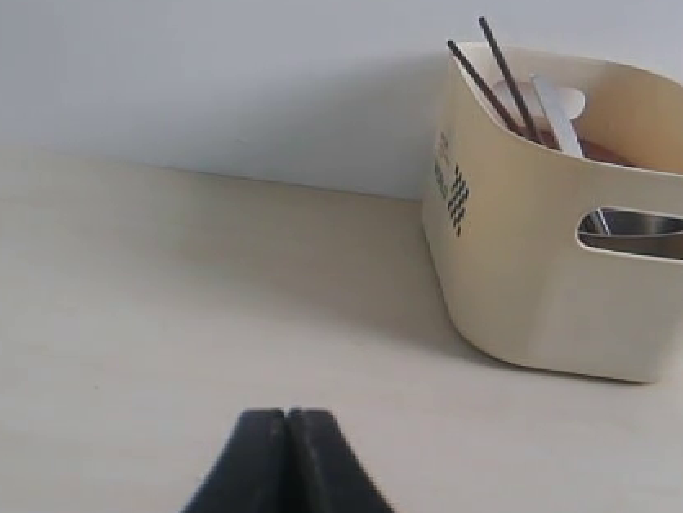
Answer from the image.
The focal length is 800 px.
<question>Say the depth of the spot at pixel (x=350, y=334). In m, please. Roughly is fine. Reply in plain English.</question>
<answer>Along the camera's viewing axis, the spot at pixel (x=350, y=334) is 0.51 m out.</answer>
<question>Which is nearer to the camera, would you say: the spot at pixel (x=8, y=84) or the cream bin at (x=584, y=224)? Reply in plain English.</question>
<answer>Comparing the spot at pixel (x=8, y=84) with the cream bin at (x=584, y=224), the nearer to the camera is the cream bin at (x=584, y=224).</answer>
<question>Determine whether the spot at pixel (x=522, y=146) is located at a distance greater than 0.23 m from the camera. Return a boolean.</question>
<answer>true</answer>
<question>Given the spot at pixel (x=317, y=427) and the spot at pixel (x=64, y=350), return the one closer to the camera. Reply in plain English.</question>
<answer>Comparing the spot at pixel (x=317, y=427) and the spot at pixel (x=64, y=350), the smaller distance from the camera belongs to the spot at pixel (x=317, y=427).</answer>
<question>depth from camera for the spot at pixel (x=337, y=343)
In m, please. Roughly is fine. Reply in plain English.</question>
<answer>The spot at pixel (x=337, y=343) has a depth from the camera of 0.50 m.</answer>
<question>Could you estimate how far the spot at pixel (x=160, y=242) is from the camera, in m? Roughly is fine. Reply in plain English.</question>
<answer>The z-distance from the camera to the spot at pixel (x=160, y=242) is 0.57 m.</answer>
